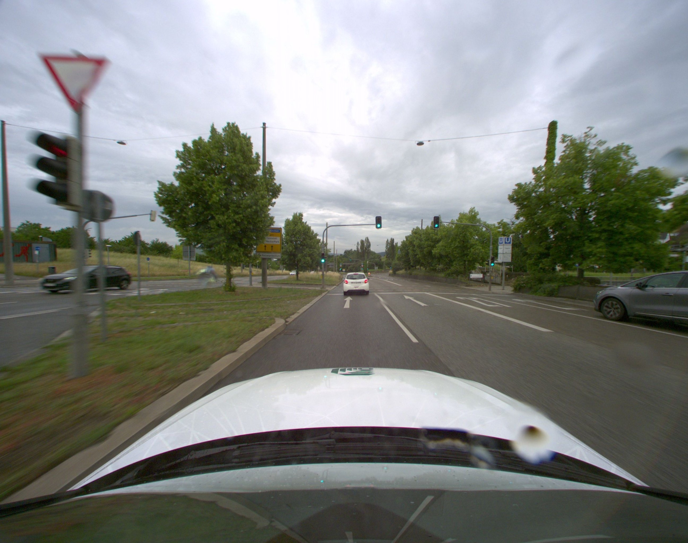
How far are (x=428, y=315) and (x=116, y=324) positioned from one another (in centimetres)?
871

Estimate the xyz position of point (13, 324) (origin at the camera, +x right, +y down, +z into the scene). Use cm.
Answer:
(-867, 141, 665)

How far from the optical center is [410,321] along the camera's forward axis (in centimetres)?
763

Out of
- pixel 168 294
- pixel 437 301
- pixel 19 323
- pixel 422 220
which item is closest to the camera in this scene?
pixel 19 323

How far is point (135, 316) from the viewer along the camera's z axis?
793 centimetres

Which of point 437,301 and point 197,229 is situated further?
point 197,229

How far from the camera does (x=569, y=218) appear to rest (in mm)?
14340

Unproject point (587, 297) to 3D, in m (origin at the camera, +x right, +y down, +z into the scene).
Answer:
(12.19, 1.37, 13.13)

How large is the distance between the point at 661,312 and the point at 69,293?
80.5 feet

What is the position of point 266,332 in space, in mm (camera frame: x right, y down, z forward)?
(-1909, 1436, 5979)

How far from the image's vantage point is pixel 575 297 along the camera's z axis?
13858mm

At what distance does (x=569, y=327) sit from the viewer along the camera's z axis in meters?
6.53

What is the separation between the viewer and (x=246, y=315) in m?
8.16

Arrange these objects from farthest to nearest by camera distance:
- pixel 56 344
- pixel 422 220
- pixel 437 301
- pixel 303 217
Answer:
pixel 422 220, pixel 303 217, pixel 437 301, pixel 56 344

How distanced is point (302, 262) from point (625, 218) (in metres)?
26.3

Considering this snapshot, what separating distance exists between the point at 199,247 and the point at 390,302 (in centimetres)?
1127

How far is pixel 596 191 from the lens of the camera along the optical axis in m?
14.7

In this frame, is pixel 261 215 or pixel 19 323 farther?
pixel 261 215

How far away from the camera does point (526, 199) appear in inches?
600

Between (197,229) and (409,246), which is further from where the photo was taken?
(409,246)

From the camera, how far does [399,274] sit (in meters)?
71.0

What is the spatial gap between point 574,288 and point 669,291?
8.06 m

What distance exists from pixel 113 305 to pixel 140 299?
4.35 feet
